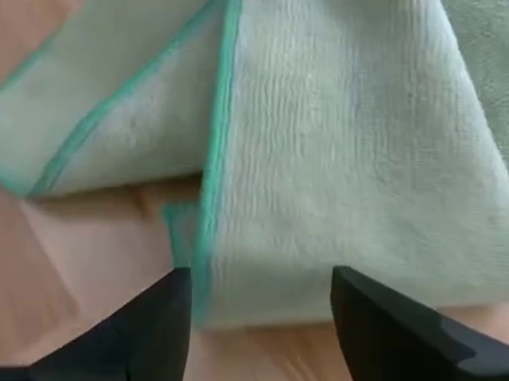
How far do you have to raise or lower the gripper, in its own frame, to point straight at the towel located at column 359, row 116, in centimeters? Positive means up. 4.0
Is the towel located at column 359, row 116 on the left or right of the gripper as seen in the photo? right
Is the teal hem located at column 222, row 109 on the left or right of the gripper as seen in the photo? left
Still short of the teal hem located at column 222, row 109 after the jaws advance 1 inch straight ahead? yes
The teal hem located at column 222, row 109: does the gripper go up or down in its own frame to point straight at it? up
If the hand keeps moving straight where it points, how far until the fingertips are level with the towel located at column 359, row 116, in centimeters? 4.0
